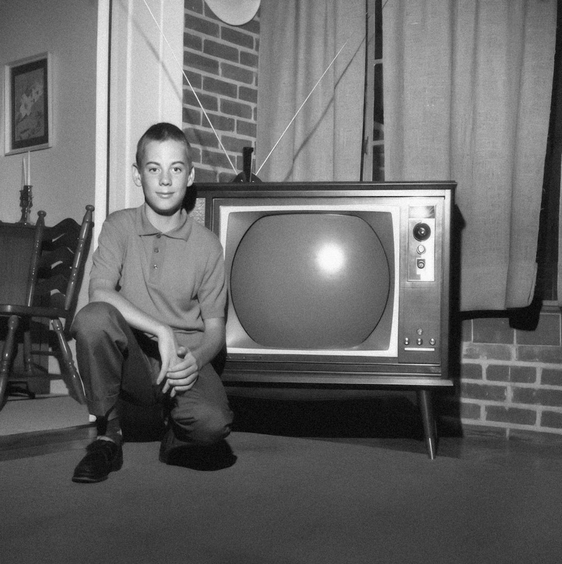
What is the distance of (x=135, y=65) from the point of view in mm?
2219

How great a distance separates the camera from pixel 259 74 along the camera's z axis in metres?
2.43

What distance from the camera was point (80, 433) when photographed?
1.98m

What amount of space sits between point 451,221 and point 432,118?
0.55 m

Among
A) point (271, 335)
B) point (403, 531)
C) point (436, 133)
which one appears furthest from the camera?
point (436, 133)

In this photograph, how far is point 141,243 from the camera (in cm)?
164

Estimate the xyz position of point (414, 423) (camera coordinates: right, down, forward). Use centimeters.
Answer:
(42, 44, 221)

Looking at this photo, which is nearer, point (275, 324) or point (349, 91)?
point (275, 324)

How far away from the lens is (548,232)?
2062mm

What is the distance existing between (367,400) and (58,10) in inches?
91.9

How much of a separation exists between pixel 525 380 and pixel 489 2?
42.4 inches

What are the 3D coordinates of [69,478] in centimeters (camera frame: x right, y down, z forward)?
(-43, 40, 145)

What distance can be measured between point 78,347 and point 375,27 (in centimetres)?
145

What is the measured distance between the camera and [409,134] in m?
2.08

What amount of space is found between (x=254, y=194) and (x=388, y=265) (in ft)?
1.18

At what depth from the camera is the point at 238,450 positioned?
177 cm

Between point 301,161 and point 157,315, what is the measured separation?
36.1 inches

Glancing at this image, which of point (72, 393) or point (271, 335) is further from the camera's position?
point (72, 393)

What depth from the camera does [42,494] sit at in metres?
1.32

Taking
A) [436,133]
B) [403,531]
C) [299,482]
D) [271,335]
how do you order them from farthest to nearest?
[436,133]
[271,335]
[299,482]
[403,531]

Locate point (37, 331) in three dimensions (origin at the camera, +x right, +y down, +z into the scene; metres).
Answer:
(-1.09, 0.22, 3.17)

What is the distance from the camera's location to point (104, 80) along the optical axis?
2.15 meters

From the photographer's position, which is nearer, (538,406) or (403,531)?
(403,531)
